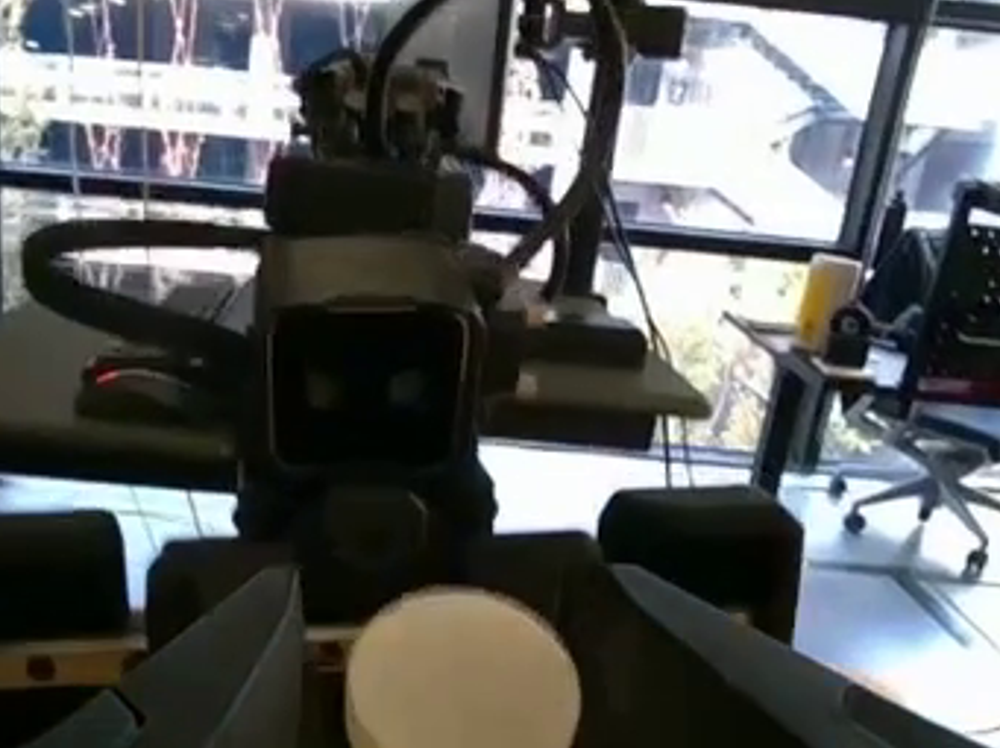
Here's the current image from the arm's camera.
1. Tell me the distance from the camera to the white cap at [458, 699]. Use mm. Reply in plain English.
101 mm from the camera.
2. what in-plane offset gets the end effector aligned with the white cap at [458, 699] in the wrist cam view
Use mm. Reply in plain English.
Approximately 2 mm to the left and 6 mm down.
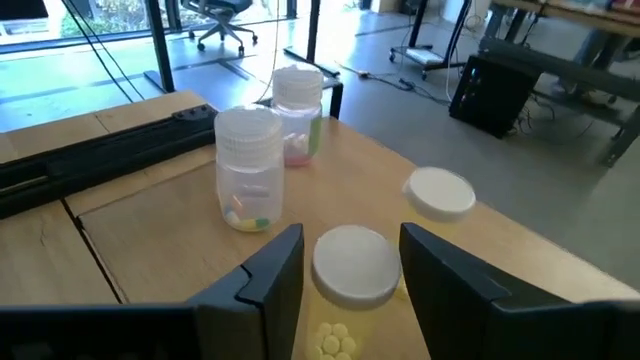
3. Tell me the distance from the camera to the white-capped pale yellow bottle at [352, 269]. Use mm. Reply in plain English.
91 mm from the camera.
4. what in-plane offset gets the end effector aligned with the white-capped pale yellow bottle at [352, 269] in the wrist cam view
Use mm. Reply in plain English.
Approximately 3 mm to the left and 0 mm down.
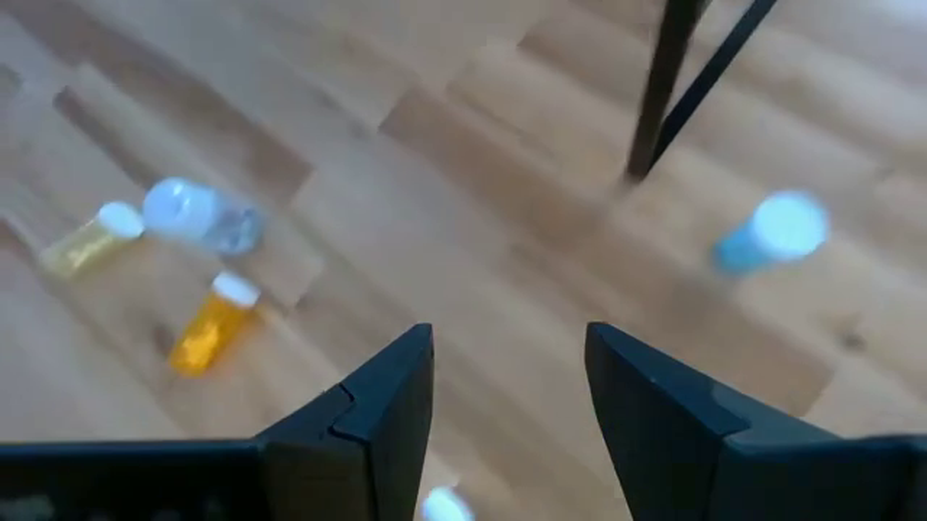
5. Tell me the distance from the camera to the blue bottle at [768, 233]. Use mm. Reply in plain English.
187 mm from the camera.
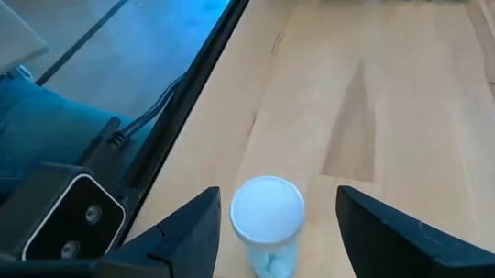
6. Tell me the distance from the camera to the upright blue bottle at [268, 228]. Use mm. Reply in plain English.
95 mm from the camera.
